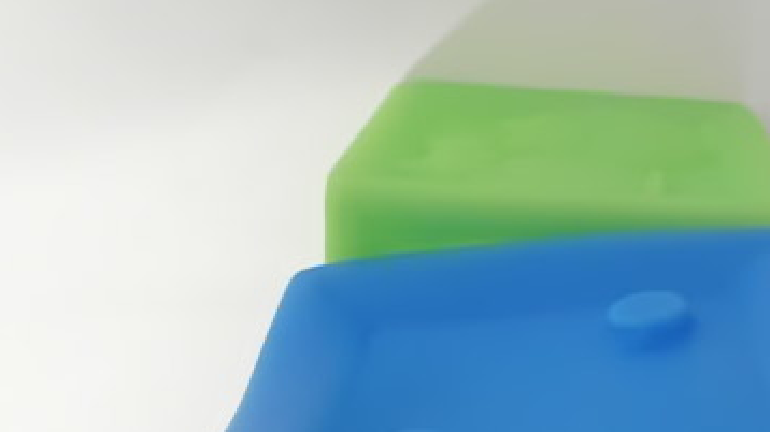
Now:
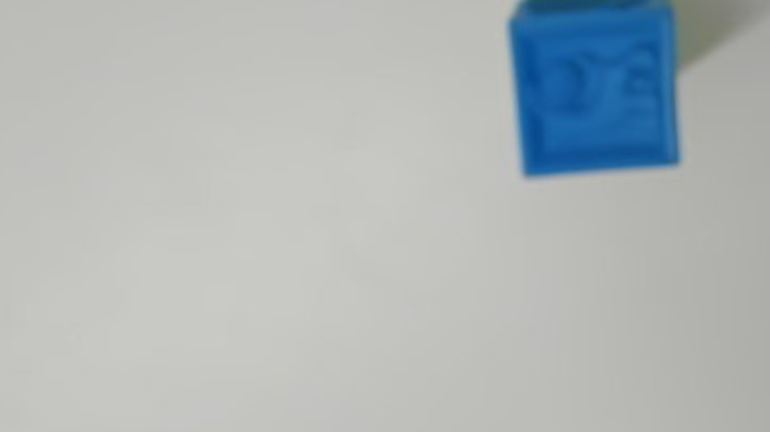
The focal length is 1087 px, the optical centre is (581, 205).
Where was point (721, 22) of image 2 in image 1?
out of view
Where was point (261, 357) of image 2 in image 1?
out of view
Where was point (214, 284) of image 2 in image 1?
out of view
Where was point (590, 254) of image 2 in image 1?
out of view
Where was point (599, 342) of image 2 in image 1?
out of view
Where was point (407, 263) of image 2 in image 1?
out of view
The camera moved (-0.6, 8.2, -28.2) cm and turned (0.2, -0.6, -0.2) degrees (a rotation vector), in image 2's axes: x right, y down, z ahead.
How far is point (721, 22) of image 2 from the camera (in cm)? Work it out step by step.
Same point in image 1: out of view, so can't triangulate
Depth ≈ 45.4 cm
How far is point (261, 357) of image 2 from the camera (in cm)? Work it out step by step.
Same point in image 1: out of view, so can't triangulate
Depth ≈ 50.1 cm
